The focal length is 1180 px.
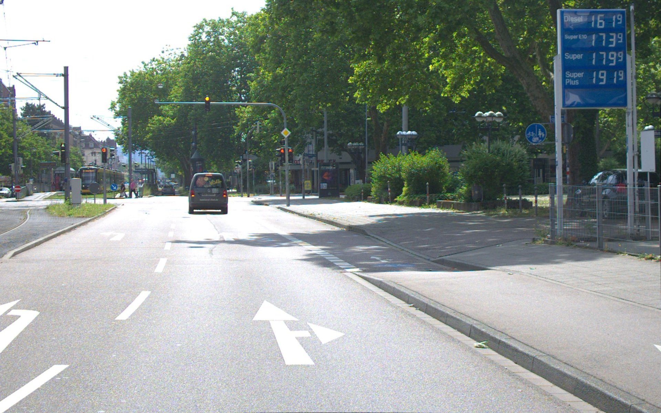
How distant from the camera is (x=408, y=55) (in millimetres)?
45338

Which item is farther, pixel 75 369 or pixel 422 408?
pixel 75 369

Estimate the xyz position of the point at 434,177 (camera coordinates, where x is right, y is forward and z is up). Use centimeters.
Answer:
(473, 5248, 112)

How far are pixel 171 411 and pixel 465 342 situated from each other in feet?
13.3

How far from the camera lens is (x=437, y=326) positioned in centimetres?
1213

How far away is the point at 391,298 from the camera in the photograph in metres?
14.8

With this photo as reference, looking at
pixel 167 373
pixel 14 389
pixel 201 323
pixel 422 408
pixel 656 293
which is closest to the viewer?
pixel 422 408

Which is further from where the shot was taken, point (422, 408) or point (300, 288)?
point (300, 288)

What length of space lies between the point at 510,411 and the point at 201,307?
6471 mm

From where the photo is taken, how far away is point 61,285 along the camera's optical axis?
15.8m

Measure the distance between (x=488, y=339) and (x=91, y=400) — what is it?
166 inches

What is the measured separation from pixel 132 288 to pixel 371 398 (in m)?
8.10

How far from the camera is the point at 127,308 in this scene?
13391mm

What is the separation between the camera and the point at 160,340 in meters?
10.8

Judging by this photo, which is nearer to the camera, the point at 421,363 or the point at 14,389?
the point at 14,389

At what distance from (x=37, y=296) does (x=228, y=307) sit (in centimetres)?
255

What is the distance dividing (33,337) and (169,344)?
1402 millimetres

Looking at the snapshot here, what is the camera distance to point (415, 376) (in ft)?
29.8

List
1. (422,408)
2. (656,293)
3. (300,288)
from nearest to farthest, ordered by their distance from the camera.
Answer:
(422,408) < (656,293) < (300,288)

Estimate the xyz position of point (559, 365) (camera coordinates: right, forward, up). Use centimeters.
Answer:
(176, 897, -124)

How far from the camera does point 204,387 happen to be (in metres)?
8.53

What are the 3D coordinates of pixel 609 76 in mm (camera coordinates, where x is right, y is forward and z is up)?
(5275, 22109, 2340)

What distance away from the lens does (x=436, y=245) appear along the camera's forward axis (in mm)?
24803
